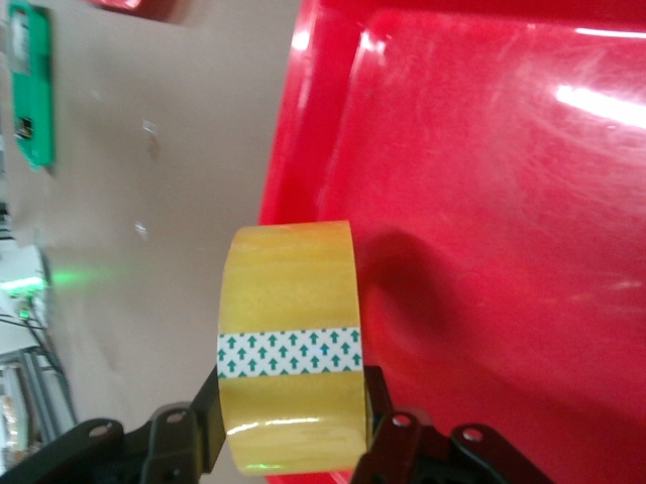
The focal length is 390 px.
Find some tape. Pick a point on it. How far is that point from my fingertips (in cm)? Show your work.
Where the fingertips would meet: at (299, 385), depth ≈ 16.4 cm
Tape: at (294, 292), depth ≈ 13.4 cm
Forward = object depth - fingertip depth = 13.4 - 16.4 = -3.0 cm
Right of the fingertips ≈ 0.0 cm
Down from the fingertips ≈ -4.3 cm
Total distance = √(forward² + right² + down²) = √((-3.0)² + 0.0² + (-4.3)²) = 5.2 cm
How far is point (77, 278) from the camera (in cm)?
76.8
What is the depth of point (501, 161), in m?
0.166
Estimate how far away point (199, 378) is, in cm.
41.1
